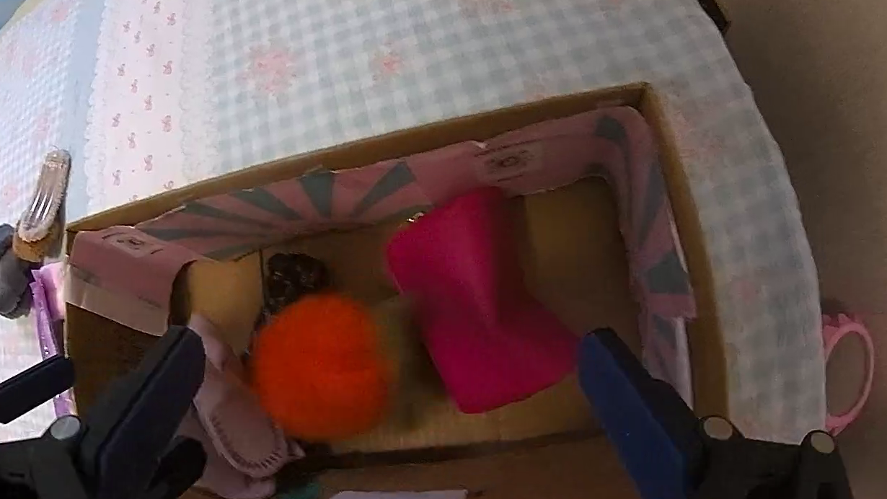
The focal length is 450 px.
For the fluffy orange pompom at (321, 376), the stationary target, which direction must the cardboard box at (549, 489) be moved horizontally in the image?
Options: left | right
Answer: left
Horizontally, relative to the fluffy orange pompom at (321, 376), is the pink soft block at (497, 346) left or right in the picture?
Options: right | left
Answer: right
Vertically in the frame, which direction is the pink soft block at (497, 346) from the cardboard box at (549, 489): down or up?
Options: down | up
Answer: up
Does the pink soft block at (497, 346) span more than 3 cm in width?
Options: Yes | No
Answer: Yes
Take the cardboard box at (549, 489) as the reference point: in the frame, is the fluffy orange pompom at (321, 376) up or down from it?
Options: down | up
Answer: up
